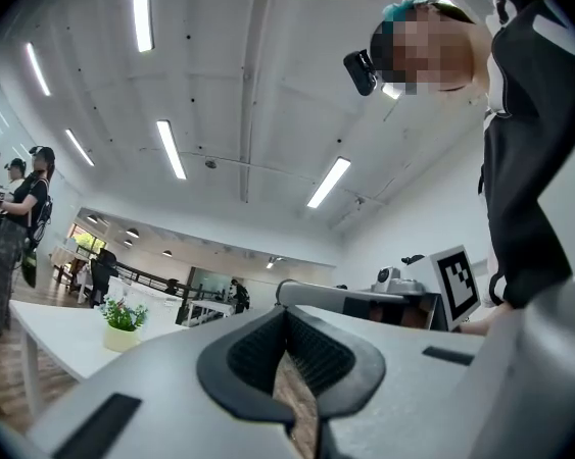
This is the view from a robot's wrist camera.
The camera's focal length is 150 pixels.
the spot at pixel (x=366, y=186) distance from lens ... 9.5ft.
3D dist the spot at pixel (x=145, y=207) to the spot at pixel (x=212, y=269) ... 10.6ft.
depth to the spot at pixel (x=145, y=207) ... 10.5ft.
direct distance the spot at pixel (x=367, y=151)–the spot at pixel (x=393, y=161) ... 1.8ft.
distance camera to the spot at pixel (x=367, y=151) ... 7.4ft.
